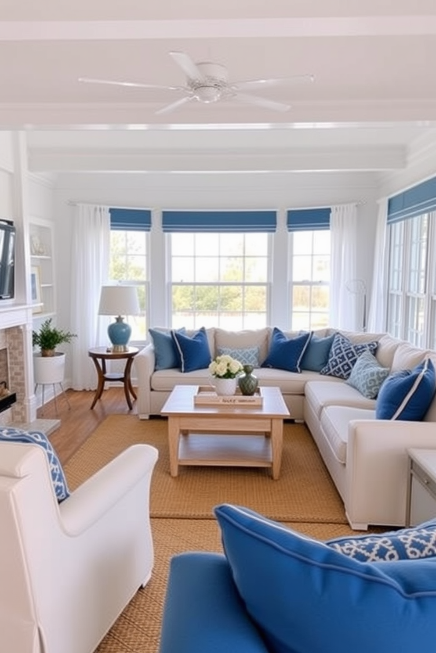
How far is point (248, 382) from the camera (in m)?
3.740
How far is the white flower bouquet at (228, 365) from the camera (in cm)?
368.2
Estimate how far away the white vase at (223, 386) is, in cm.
369.9
